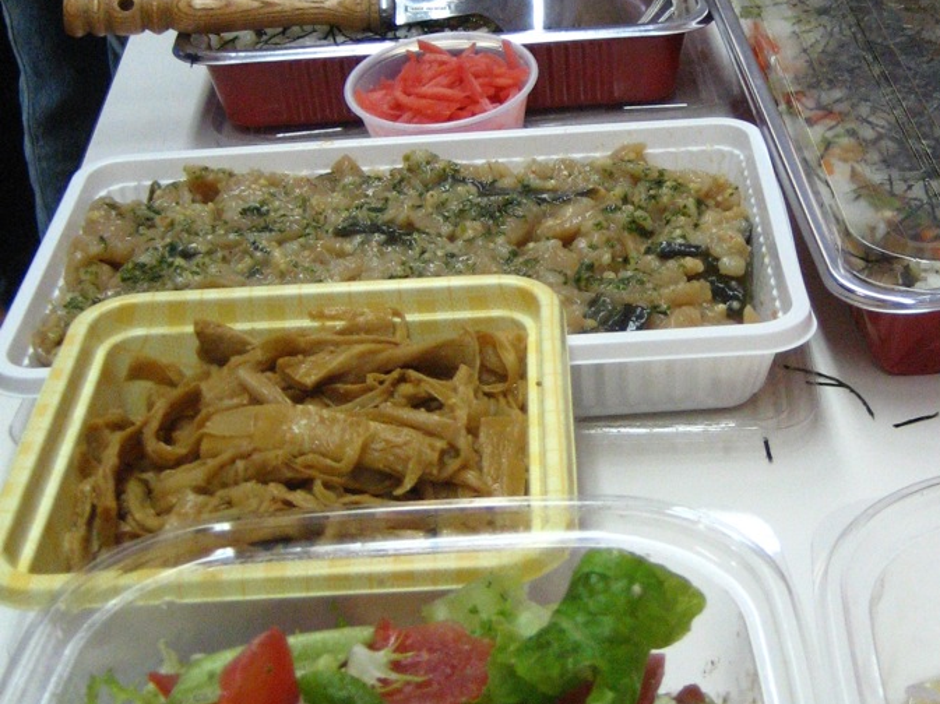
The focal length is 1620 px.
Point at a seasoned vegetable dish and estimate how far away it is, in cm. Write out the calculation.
Position in the image: (432, 232)
Opposite edges: (71, 243), (747, 238)
Apparent size = √((747 - 71)² + (243 - 238)²) = 676 px
True size ≈ 20.5 cm
Distance from the camera = focal length × true size / apparent size = 1620 × 20.5 / 676 = 49.1 cm
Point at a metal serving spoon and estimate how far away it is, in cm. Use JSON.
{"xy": [509, 0], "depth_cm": 58.7}
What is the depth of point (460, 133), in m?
0.53
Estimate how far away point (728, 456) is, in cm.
45.0
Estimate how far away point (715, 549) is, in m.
0.37
